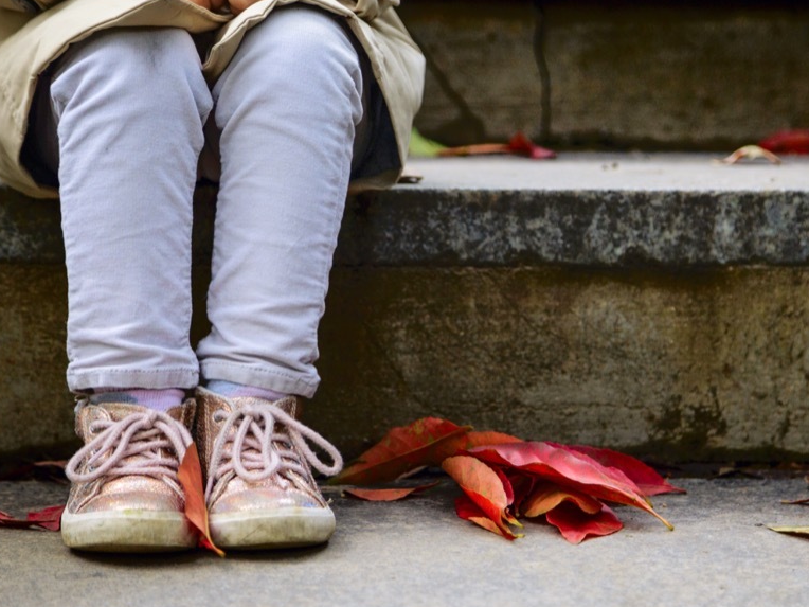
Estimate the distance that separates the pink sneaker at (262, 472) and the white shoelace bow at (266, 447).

1.8 centimetres

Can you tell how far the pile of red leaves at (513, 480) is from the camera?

94.6 centimetres

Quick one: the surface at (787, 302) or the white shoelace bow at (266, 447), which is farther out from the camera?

the surface at (787, 302)

